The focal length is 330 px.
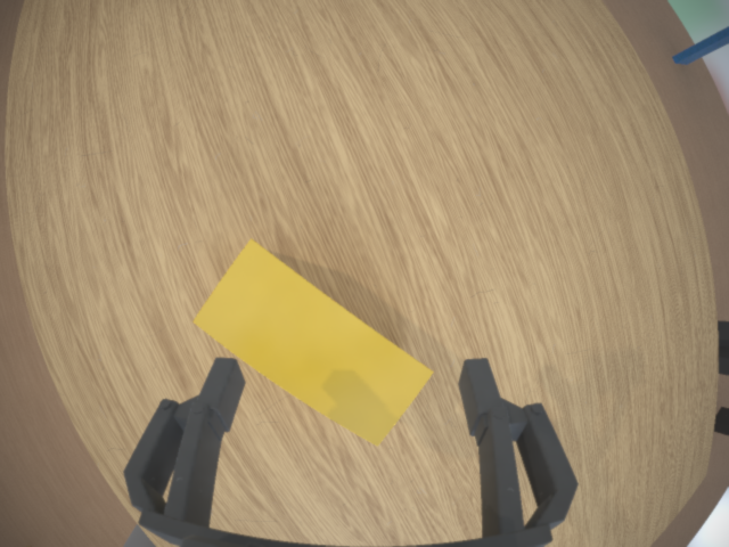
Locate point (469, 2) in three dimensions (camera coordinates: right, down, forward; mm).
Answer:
(123, -317, 287)

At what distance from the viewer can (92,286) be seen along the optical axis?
21.6 centimetres

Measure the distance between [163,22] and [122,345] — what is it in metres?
0.31

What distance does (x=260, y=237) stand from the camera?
244 millimetres

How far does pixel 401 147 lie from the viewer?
26.6 centimetres

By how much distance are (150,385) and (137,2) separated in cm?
39.7

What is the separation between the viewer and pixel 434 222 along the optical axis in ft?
0.88

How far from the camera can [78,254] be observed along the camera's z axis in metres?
0.21

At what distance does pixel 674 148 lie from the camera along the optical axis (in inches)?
14.01

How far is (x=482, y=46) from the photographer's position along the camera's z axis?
0.29 m

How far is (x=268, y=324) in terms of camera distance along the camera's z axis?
18.2 centimetres

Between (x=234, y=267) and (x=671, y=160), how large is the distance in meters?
0.61

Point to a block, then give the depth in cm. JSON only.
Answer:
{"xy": [311, 344], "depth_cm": 18.6}

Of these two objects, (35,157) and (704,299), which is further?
(704,299)

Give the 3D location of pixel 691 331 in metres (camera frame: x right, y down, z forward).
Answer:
(0.534, 0.094, 0.352)

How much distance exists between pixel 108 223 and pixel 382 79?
268 millimetres

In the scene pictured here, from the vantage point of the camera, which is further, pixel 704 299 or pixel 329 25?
pixel 704 299
